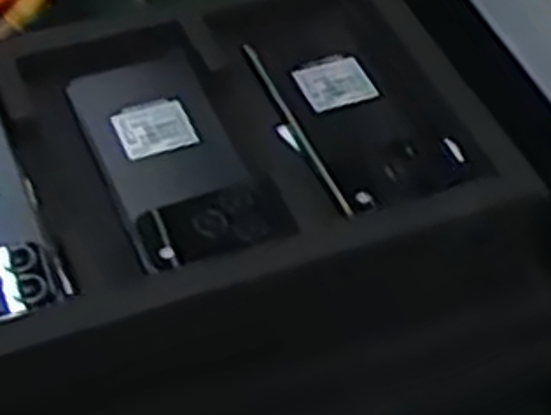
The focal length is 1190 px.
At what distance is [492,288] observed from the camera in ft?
2.191

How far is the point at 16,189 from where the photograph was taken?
2.059ft

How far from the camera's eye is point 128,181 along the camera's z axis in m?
0.634

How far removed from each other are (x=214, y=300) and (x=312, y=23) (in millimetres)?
213

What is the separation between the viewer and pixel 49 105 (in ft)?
2.170

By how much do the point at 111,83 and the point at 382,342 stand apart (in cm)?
21.4

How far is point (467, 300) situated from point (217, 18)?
0.722 ft

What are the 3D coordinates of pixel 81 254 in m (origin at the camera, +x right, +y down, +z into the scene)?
(-0.099, 0.024, 0.602)

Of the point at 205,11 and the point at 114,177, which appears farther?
the point at 205,11

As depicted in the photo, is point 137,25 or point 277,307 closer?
point 277,307

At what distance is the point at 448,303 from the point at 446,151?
86mm

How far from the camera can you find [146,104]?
672 millimetres

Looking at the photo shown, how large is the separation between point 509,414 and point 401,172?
0.637 feet

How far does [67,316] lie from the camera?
0.560 metres

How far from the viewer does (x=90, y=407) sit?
0.619 m

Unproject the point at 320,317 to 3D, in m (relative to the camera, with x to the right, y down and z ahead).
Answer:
(0.024, 0.058, 0.633)

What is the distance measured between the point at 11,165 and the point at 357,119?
0.197 meters

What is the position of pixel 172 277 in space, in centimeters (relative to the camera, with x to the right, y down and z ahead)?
(-5.0, 3.4, 57.9)

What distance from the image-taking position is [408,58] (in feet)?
2.340

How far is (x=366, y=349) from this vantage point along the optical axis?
2.227 feet
